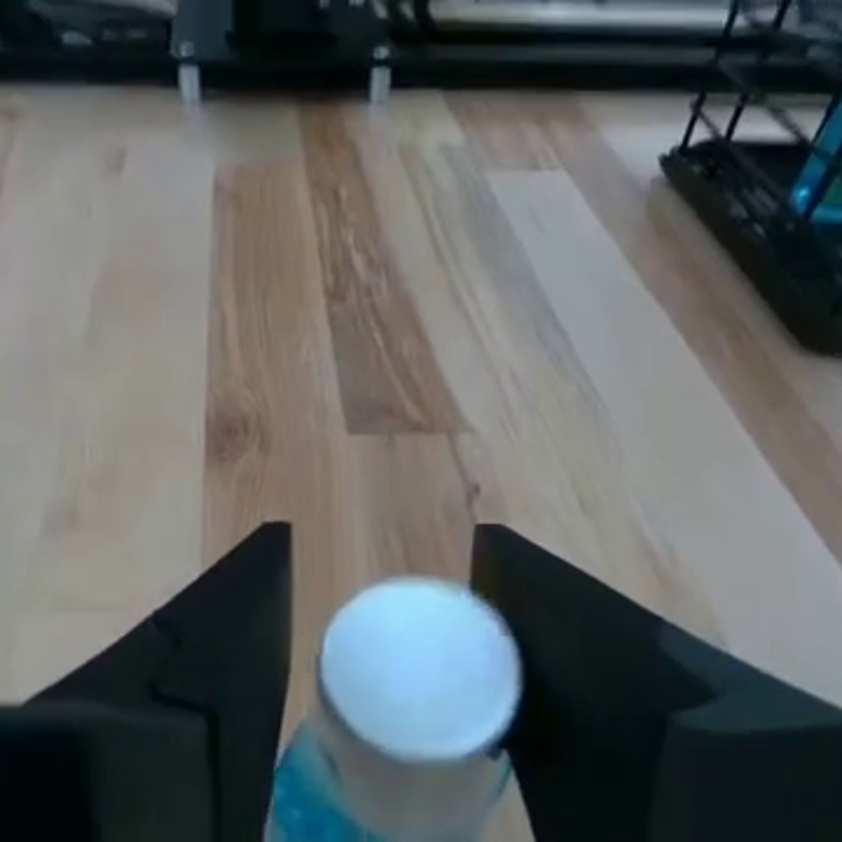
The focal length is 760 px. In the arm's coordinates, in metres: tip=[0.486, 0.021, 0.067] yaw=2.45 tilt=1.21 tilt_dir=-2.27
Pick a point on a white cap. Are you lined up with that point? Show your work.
White cap: pixel (417, 667)
Spot straight below the gripper: (352, 781)
Offset right in the picture: about 0.000 m
Offset up in the picture: about -0.027 m, after correcting for the viewing angle (in raw pixels, the point is above the landing spot)
Picture right, in the arm's axes = (cos(yaw), sin(yaw)) = (cos(2.45), sin(2.45)) = (-0.770, 0.638)
Picture up, in the arm's axes = (-sin(yaw), cos(yaw)) = (-0.638, -0.770)
Move = offset right * picture right + offset up * picture up = 0.000 * (-0.770, 0.638) + (-0.027) * (-0.638, -0.770) = (0.017, 0.021) m
New position = tip + move = (0.486, 0.021) + (0.017, 0.021) = (0.503, 0.042) m
Length of the move = sqrt(0.017^2 + 0.021^2) = 0.027 m
Lined up (within 0.02 m)? 0.027 >= 0.02, so no
